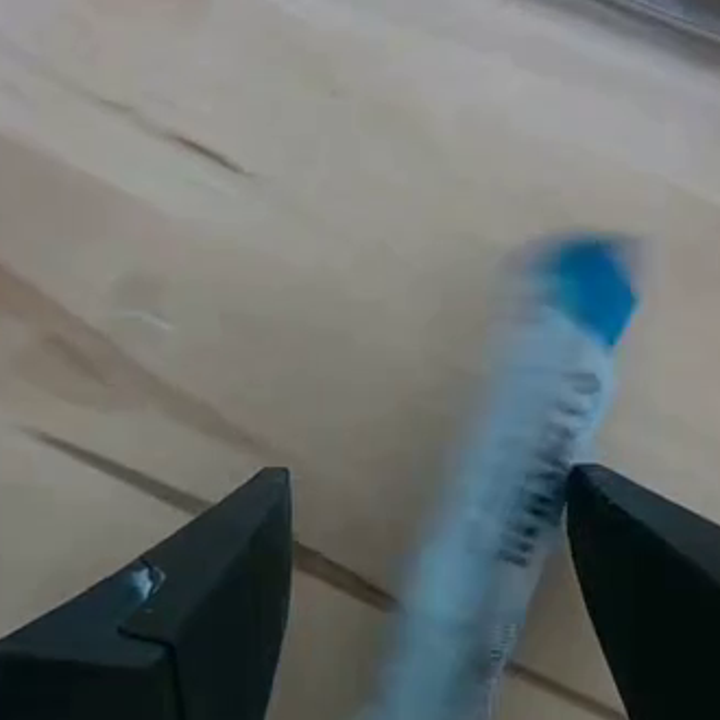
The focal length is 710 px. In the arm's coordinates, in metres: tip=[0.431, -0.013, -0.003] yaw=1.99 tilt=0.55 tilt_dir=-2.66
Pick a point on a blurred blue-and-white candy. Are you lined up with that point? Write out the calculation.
Blurred blue-and-white candy: pixel (529, 465)
Spot straight below the gripper: (454, 506)
Gap right in the image: about 0.012 m
Gap up in the image: about 0.007 m
Image right, in the arm's axes = (cos(yaw), sin(yaw)) = (cos(1.99), sin(1.99)) = (-0.407, 0.913)
Image up, in the arm's axes = (-sin(yaw), cos(yaw)) = (-0.913, -0.407)
Move = gap right * image right + gap up * image up = 0.012 * (-0.407, 0.913) + 0.007 * (-0.913, -0.407) = (-0.011, 0.008) m
Target = tip + move = (0.431, -0.013) + (-0.011, 0.008) = (0.420, -0.005) m
Distance to move = sqrt((-0.011)^2 + 0.008^2) = 0.014 m
Lined up (within 0.02 m)? 0.014 < 0.02, so yes
